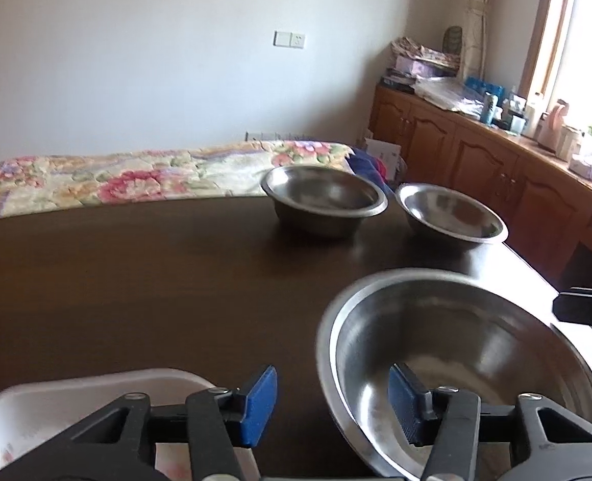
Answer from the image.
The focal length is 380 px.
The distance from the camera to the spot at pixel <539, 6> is 1.37 m.
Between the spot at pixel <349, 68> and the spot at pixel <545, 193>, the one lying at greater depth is the spot at pixel <349, 68>.
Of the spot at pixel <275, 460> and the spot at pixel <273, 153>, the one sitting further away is the spot at pixel <273, 153>.
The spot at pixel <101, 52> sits 1.61 m from the camera.
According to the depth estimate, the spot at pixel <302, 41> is 1.94 m from the camera.
